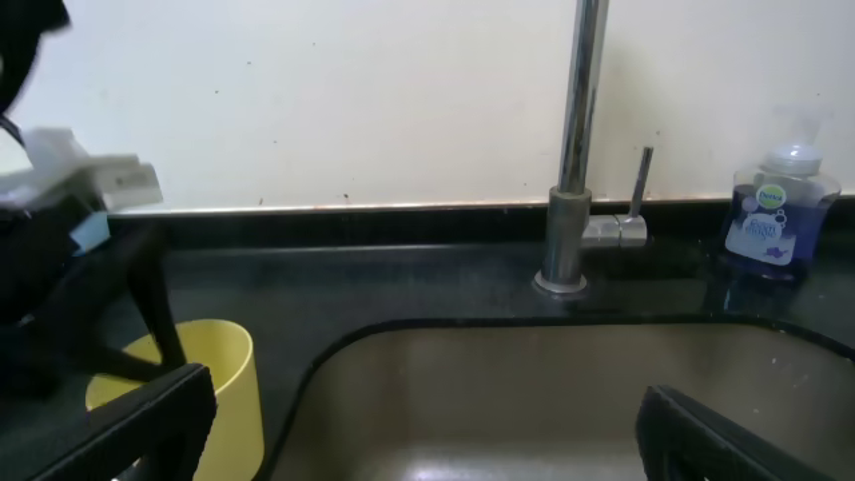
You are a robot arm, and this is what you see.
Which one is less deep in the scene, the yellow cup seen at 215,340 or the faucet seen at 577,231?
yellow cup
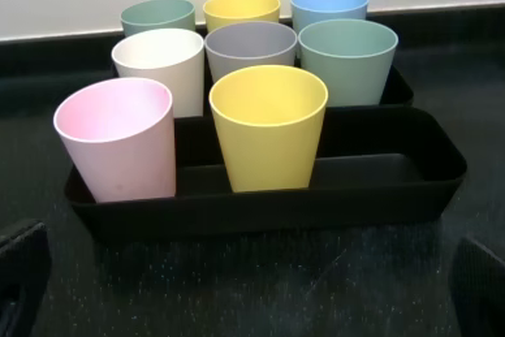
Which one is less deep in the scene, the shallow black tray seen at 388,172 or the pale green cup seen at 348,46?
shallow black tray
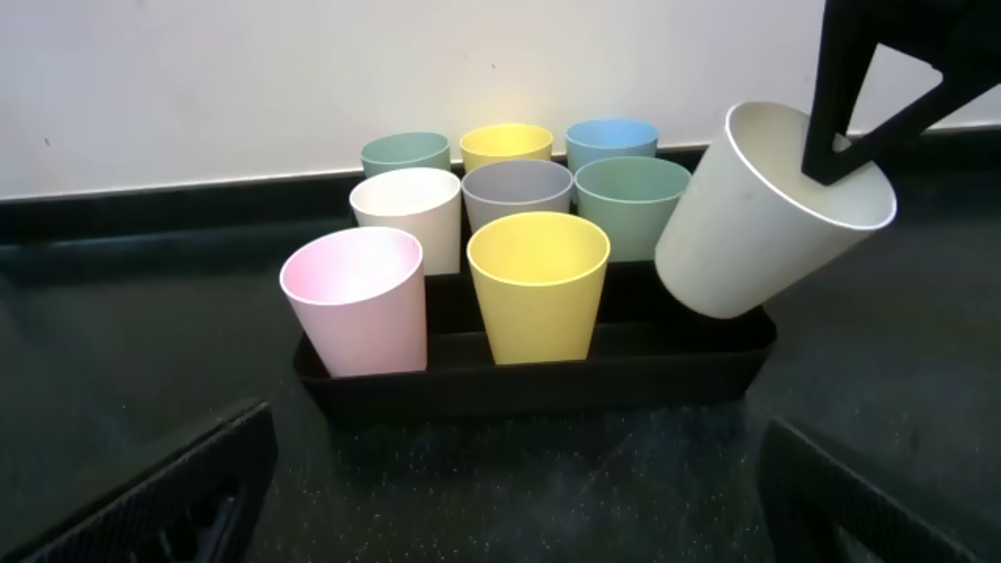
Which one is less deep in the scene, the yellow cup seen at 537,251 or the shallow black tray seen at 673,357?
shallow black tray
